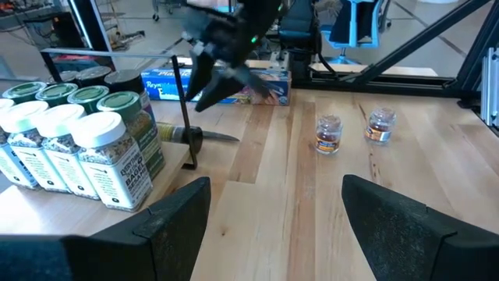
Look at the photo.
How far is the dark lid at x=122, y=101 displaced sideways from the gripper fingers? 153 mm to the left or so.
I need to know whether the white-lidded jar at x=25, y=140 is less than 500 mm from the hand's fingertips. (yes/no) yes
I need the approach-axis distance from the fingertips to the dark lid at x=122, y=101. Around 178 mm to go.
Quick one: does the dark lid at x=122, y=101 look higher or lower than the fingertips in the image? The dark lid at x=122, y=101 is higher in the image.
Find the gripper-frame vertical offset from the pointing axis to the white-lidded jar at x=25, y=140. Move 32 mm down.
